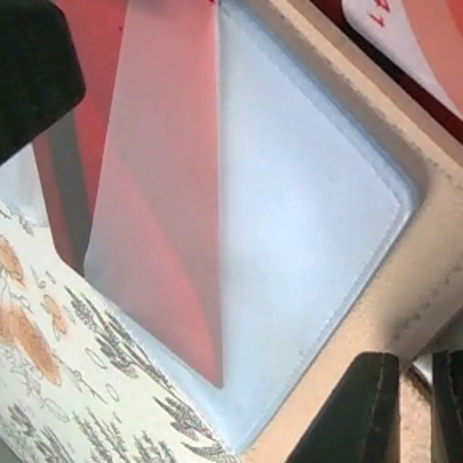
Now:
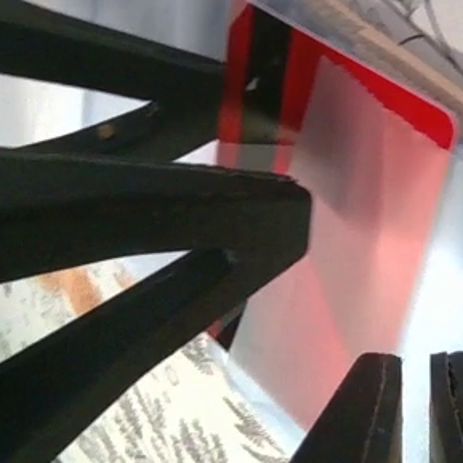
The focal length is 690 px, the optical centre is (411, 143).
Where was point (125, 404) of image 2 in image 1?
[95, 430]
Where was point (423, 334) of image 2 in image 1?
[252, 250]
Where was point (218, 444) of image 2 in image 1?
[167, 443]
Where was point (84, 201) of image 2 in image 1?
moved
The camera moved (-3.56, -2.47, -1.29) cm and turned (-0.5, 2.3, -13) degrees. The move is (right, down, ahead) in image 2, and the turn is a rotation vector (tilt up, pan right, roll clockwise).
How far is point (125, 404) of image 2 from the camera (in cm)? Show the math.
In image 1: (95, 430)
Lens distortion: small
With the camera's turn undone = (95, 430) rotated by (0.5, -2.3, 13) degrees = (5, 346)
Parallax in x = 5 - 125 = -120 px
Pixels from centre = 5 - 411 = -406 px
Depth = (focal length * move right - pixels from centre * move ahead) / parallax = (690 * (-3.56) - (-406) * (-1.29)) / (-120) = (-2456.4 - 523.74) / (-120) = -2980.14 / (-120) = 24.8 cm
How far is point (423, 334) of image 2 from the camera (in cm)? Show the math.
In image 1: (252, 250)
Lens distortion: small
With the camera's turn undone = (252, 250) rotated by (0.5, -2.3, 13) degrees = (203, 203)
Parallax in x = 203 - 423 = -220 px
Pixels from centre = 203 - 411 = -208 px
Depth = (focal length * move right - pixels from centre * move ahead) / parallax = (690 * (-3.56) - (-208) * (-1.29)) / (-220) = (-2456.4 - 268.32) / (-220) = -2724.72 / (-220) = 12.4 cm
